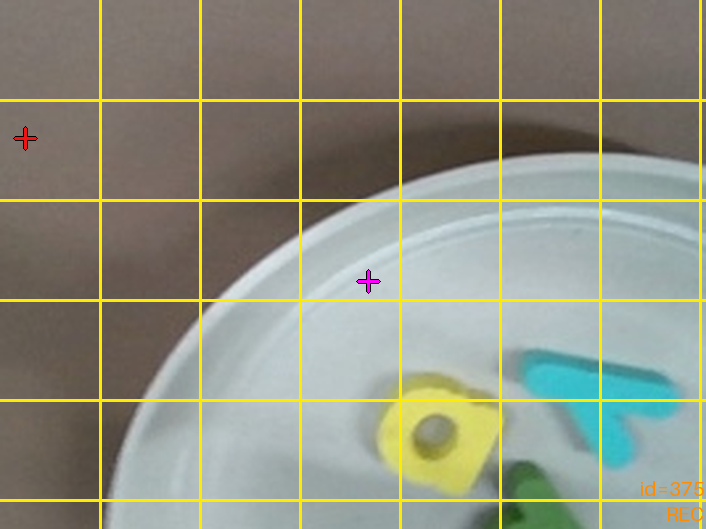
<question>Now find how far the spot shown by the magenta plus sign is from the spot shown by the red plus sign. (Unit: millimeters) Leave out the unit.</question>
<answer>81</answer>
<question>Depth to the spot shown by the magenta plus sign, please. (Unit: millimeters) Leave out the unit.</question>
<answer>219</answer>
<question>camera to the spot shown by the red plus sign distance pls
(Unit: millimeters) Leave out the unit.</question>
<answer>220</answer>
